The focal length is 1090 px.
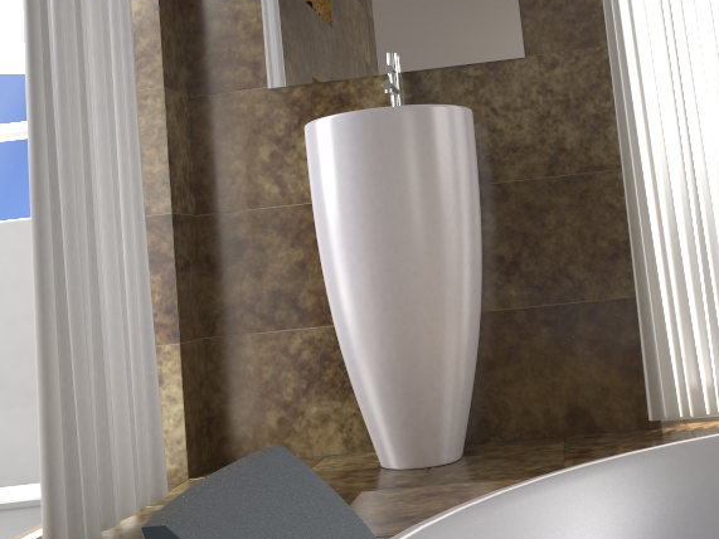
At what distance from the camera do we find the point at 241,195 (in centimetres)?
324

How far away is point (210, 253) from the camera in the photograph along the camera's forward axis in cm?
326

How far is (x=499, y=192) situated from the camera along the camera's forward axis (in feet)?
10.2

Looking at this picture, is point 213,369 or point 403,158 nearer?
point 403,158

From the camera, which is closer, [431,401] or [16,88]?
[431,401]

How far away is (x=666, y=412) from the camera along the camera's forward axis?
296cm

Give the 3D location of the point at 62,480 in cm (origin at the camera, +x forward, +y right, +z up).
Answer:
(220, -56, -39)

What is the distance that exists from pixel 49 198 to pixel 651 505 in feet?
4.35

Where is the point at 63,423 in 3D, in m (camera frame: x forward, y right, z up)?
(2.24, -0.58, -0.29)

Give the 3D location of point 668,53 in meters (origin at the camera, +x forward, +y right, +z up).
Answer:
(2.96, 0.87, 0.60)

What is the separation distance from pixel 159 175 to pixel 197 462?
0.80 metres

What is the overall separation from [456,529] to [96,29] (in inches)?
65.8

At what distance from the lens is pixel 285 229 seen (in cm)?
322

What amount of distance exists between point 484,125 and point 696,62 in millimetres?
628

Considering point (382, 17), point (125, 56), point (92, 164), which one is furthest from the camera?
point (382, 17)

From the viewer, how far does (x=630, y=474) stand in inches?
59.9

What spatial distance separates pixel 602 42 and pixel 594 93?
0.15 meters

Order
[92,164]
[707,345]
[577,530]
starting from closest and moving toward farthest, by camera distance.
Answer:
1. [577,530]
2. [92,164]
3. [707,345]

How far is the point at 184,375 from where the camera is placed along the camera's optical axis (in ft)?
10.1

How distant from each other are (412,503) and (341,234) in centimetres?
107

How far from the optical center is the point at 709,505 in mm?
1533

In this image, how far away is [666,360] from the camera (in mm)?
2961

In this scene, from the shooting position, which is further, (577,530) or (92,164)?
(92,164)
